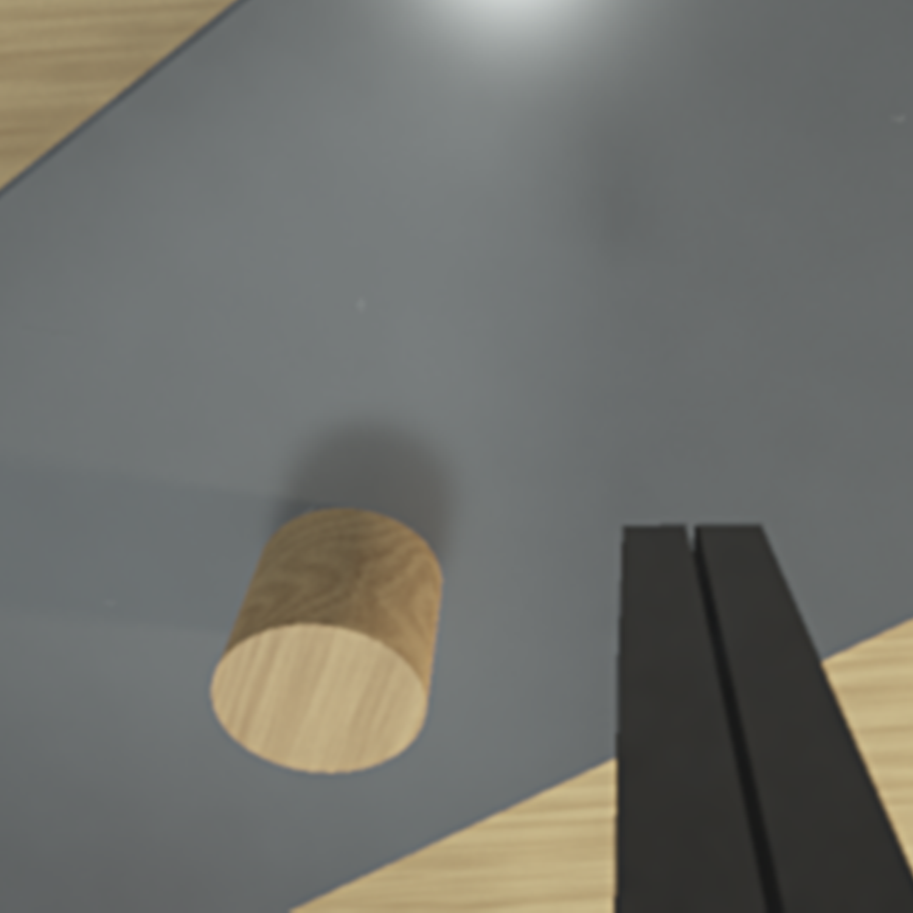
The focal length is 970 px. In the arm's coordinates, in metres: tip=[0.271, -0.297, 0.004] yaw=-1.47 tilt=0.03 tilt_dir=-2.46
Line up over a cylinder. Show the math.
Cylinder: at (332, 644)
Going straight down, the gripper lands at: (640, 336)
Gap right in the image ≈ -0.036 m
Gap up in the image ≈ -0.028 m
Image right, in the arm's axes = (cos(yaw), sin(yaw)) = (cos(-1.47), sin(-1.47)) = (0.101, -0.995)
Image up, in the arm's axes = (-sin(yaw), cos(yaw)) = (0.995, 0.101)
Move = gap right · image right + gap up · image up = -0.036 · (0.101, -0.995) + (-0.028) · (0.995, 0.101) = (-0.031, 0.033) m
Goal = tip + move = (0.271, -0.297) + (-0.031, 0.033) = (0.240, -0.264) m
Distance to move = √((-0.031)² + 0.033²) = 0.045 m
Already lined up (within 0.02 m)? 0.045 ≥ 0.02, so no
